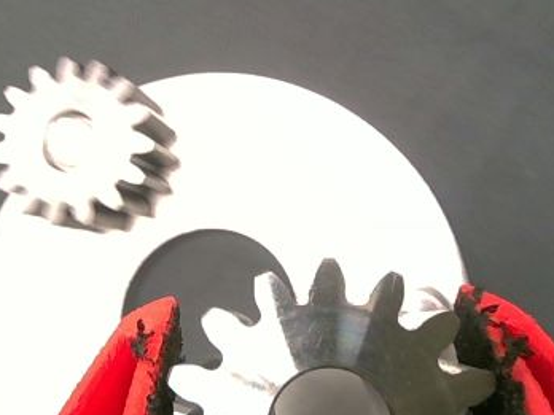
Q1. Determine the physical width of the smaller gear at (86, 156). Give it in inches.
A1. Something like 1.9 in.

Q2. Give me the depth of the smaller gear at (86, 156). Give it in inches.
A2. It's about 6.1 in away.

